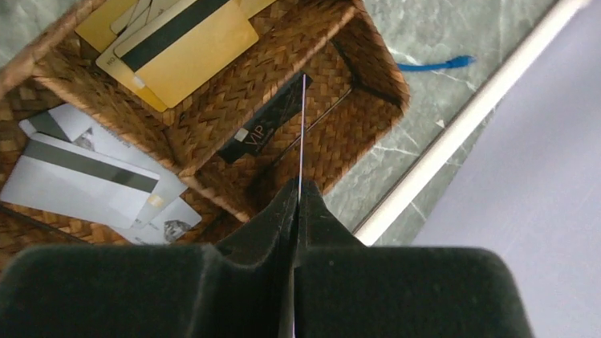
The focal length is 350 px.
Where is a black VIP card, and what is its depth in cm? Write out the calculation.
Pixel: (282, 107)
Endpoints: (228, 162), (311, 79)
Size in the image = √((311 - 228)² + (162 - 79)²) = 117 px
Real size ≈ 10.2 cm
Distance from the camera = focal length × real size / size in the image = 350 × 10.2 / 117 = 30.5 cm
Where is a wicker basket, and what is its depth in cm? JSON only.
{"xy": [320, 38], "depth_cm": 21.4}
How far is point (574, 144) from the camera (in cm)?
39.7
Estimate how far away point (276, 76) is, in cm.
21.8
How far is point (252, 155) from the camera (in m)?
0.31
